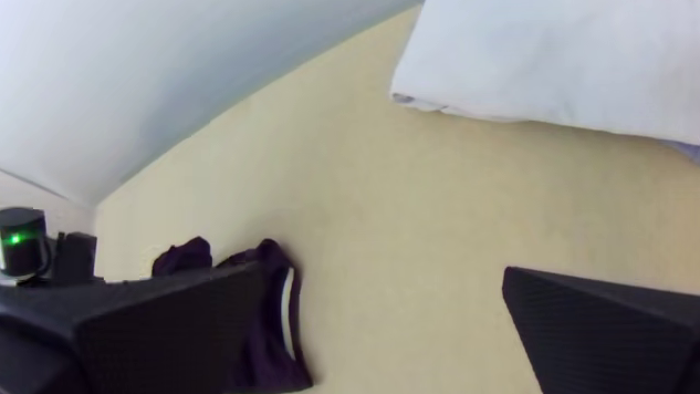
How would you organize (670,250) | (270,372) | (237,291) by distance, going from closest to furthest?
(237,291) < (670,250) < (270,372)

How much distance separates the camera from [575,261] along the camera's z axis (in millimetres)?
270

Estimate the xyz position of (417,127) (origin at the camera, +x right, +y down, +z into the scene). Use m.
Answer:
(0.071, -0.073, 0.392)

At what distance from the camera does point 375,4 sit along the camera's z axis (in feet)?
1.880

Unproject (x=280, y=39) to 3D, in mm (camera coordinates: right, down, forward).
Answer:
(-128, -276, 626)

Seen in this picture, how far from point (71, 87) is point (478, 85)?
0.796 m

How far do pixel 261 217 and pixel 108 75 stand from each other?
0.487 meters

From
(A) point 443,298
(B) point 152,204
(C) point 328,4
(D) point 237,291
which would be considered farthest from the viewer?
(B) point 152,204

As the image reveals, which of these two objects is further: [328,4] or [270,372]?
[328,4]

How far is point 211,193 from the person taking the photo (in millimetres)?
554

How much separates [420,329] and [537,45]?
26.8 cm

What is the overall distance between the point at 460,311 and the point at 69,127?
94.1 centimetres

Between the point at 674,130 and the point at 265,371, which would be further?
the point at 265,371

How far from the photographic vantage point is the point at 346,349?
14.23 inches

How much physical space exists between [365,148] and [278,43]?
0.340 meters

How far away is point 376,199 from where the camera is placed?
0.394m

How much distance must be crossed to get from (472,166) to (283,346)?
27.1cm

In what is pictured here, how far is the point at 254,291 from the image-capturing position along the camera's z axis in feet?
0.336

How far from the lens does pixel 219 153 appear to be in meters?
0.573

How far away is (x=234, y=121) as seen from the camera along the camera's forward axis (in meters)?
0.576

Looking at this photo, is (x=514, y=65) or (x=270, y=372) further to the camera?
(x=270, y=372)

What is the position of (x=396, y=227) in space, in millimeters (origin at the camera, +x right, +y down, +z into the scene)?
(45, 30, 371)

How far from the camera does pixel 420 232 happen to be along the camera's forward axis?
35.6cm
